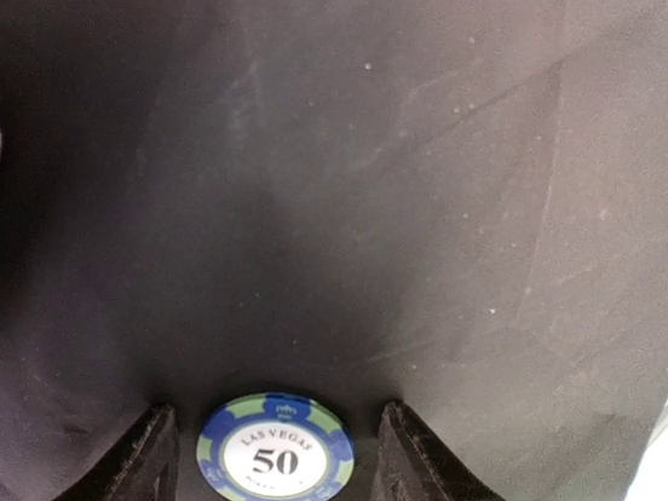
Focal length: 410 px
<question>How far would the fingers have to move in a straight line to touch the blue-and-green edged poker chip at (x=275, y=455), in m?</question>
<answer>0.010 m</answer>
